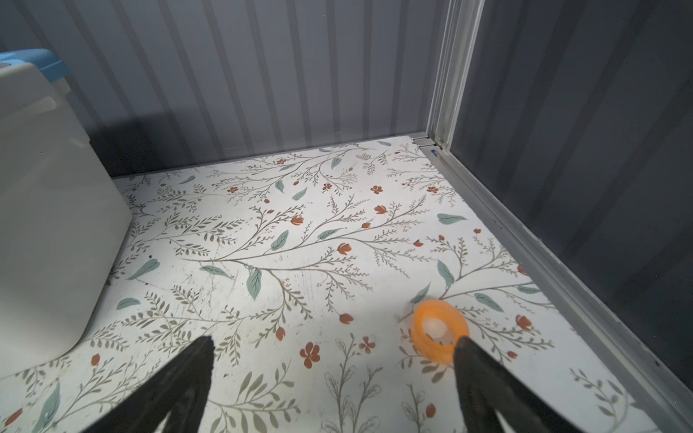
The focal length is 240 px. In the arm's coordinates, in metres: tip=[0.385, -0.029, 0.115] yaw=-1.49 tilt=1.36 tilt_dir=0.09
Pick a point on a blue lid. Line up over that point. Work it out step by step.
Blue lid: pixel (49, 64)
Spot straight below the gripper: (340, 425)
Gap right in the image ≈ -0.254 m
Gap up in the image ≈ 0.212 m
Image right, in the arm's axes = (cos(yaw), sin(yaw)) = (cos(-1.49), sin(-1.49)) = (0.081, -0.997)
Image up, in the arm's axes = (-sin(yaw), cos(yaw)) = (0.997, 0.081)
Move = gap right × image right + gap up × image up = -0.254 × (0.081, -0.997) + 0.212 × (0.997, 0.081) = (0.191, 0.270) m
Goal = tip + move = (0.385, -0.029) + (0.191, 0.270) = (0.576, 0.241) m
Length of the move = √(0.191² + 0.270²) = 0.331 m
Lined up already (within 0.02 m)? 0.331 ≥ 0.02, so no
